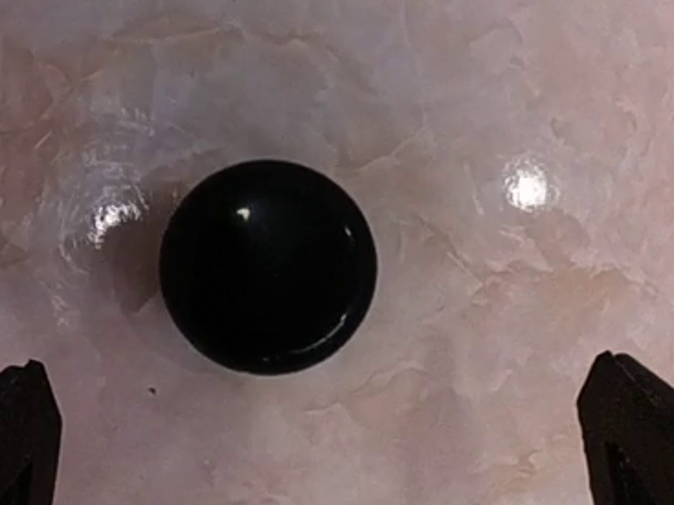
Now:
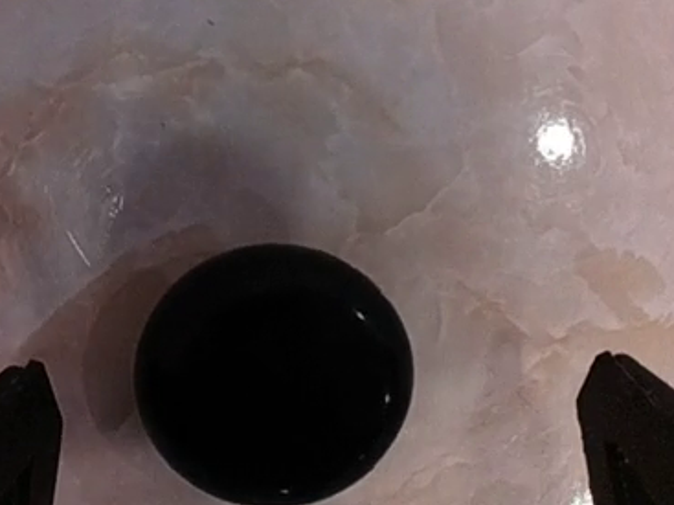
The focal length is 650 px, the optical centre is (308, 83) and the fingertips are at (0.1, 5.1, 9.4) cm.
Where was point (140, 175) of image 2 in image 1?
[171, 110]
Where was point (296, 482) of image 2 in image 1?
[283, 352]
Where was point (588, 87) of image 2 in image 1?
[527, 74]
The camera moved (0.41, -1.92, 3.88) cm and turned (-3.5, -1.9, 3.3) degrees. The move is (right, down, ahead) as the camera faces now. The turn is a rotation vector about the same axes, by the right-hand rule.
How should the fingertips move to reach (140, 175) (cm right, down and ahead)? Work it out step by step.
Match in image 1: (171, 110)
Lens distortion: small
Without the rotation = (171, 110) rotated by (3.5, 1.9, -3.3) degrees = (194, 77)
Parallax in y = 77 − 175 = -98 px
Pixels from centre = 77 − 83 = -6 px
Depth = (focal length × move down − pixels from centre × move ahead) ÷ parallax = (650 × (-1.92) − (-6) × 3.88) ÷ (-98) = (-1248 − (-23.28)) ÷ (-98) = -1224.72 ÷ (-98) = 12.5 cm
Right of the camera = (x − centre x) × depth ÷ focal length = (140 − 308) × 12.5 ÷ 650 = -3.2 cm
Down from the camera = (y − centre y) × depth ÷ focal length = (175 − 83) × 12.5 ÷ 650 = 1.8 cm
Offset = (right, down, depth) − fingertips = (-3.2, 1.8, 12.5) − (0.1, 5.1, 9.4) = (-3.3, -3.3, 3.1) cm
If I closed now, would that point be between the fingertips? no
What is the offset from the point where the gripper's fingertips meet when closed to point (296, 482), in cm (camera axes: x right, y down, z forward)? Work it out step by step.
Match in image 1: (283, 352)
Lens distortion: too large to triangulate
Depth ≈ 9.6 cm
Right of the camera ≈ -0.2 cm
Down from the camera ≈ 6.8 cm
Offset = (right, down, depth) − fingertips = (-0.2, 6.8, 9.6) − (0.1, 5.1, 9.4) = (-0.3, 1.7, 0.2) cm
If I closed now, would that point be between the fingertips? maybe
